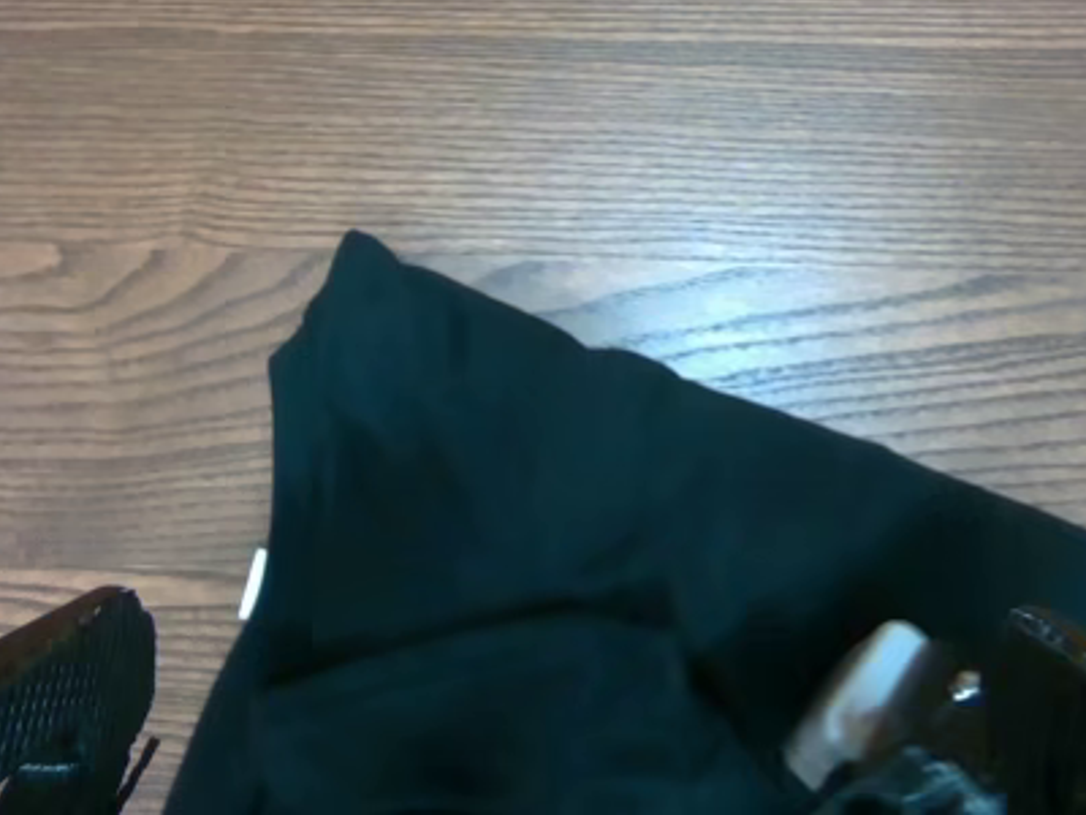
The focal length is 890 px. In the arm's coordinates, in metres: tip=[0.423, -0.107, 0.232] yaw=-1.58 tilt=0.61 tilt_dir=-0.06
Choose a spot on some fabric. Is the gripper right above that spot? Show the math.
Fabric: pixel (538, 503)
Where the gripper would land: (548, 519)
Gap right in the picture ≈ -0.004 m
Gap up in the picture ≈ 0.005 m
Picture right, in the arm's axes = (cos(yaw), sin(yaw)) = (cos(-1.58), sin(-1.58)) = (-0.009, -1.000)
Picture up, in the arm's axes = (-sin(yaw), cos(yaw)) = (1.000, -0.009)
Move = gap right · picture right + gap up · picture up = -0.004 · (-0.009, -1.000) + 0.005 · (1.000, -0.009) = (0.005, 0.004) m
Target = tip + move = (0.423, -0.107) + (0.005, 0.004) = (0.428, -0.103) m
Length of the move = √(0.005² + 0.004²) = 0.006 m
Lined up (within 0.02 m)? 0.006 < 0.02, so yes
